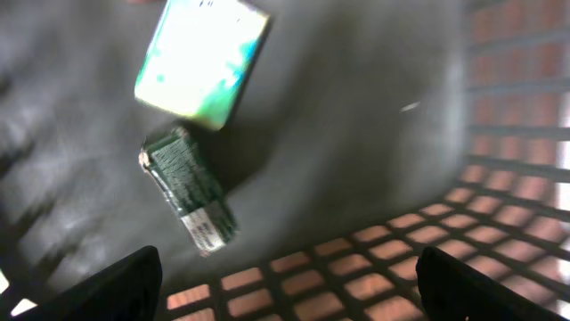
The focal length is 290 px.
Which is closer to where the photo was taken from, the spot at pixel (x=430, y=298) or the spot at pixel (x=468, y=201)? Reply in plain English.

The spot at pixel (x=430, y=298), it seems.

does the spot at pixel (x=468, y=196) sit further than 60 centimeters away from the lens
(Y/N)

N.

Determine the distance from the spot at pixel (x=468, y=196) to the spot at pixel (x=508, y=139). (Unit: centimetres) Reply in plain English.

Somewhere around 5.8 centimeters.

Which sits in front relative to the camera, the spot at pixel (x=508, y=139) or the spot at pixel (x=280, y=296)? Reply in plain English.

The nearer one is the spot at pixel (x=280, y=296).

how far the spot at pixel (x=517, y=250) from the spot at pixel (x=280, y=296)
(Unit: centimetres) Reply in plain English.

It comes to 16.5 centimeters.

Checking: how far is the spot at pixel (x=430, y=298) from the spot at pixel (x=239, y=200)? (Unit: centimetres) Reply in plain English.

15.6 centimeters

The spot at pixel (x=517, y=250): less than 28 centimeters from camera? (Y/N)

Y.

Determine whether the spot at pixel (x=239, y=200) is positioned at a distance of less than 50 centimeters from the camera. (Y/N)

Y.

